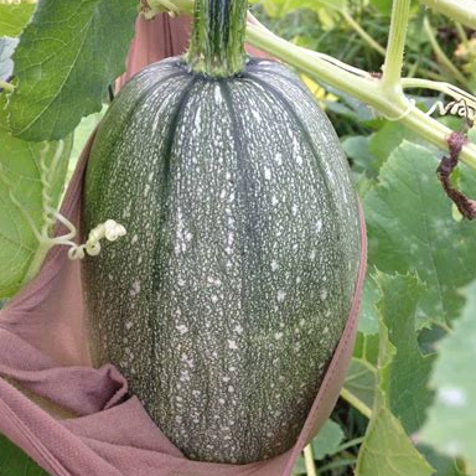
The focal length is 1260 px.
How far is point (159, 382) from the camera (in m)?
0.643
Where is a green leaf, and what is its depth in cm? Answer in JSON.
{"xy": [384, 429], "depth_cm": 60.6}
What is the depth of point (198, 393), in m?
0.640
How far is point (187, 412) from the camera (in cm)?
64.5
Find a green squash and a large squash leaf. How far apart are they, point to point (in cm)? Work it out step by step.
Green squash: pixel (221, 236), depth ≈ 61.3 cm
Large squash leaf: pixel (13, 201), depth ≈ 62.2 cm
Offset across the image ≈ 10.4 cm
Depth offset = 62.2 - 61.3 = 0.9 cm
Straight-line distance = √(offset across the image² + depth offset²) = √(10.4² + 0.9²) = 10.4 cm
